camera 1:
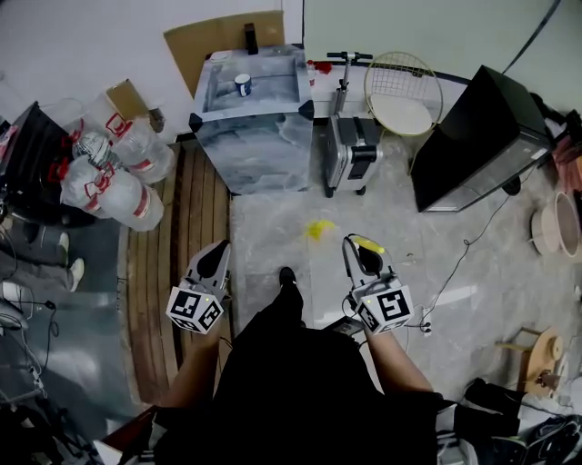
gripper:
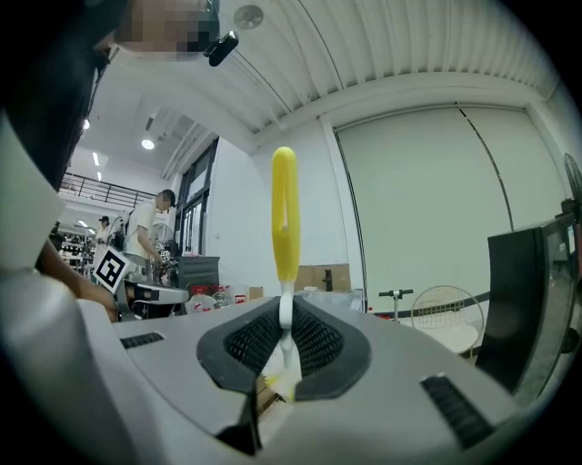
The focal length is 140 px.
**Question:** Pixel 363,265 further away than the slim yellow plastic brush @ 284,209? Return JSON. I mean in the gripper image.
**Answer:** {"answer": true}

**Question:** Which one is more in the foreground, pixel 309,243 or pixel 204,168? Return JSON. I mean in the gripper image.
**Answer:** {"answer": "pixel 309,243"}

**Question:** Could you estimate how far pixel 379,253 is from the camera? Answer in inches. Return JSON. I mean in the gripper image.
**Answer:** {"answer_in": 43.4}

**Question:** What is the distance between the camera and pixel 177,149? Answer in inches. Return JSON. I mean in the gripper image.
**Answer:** {"answer_in": 144.5}

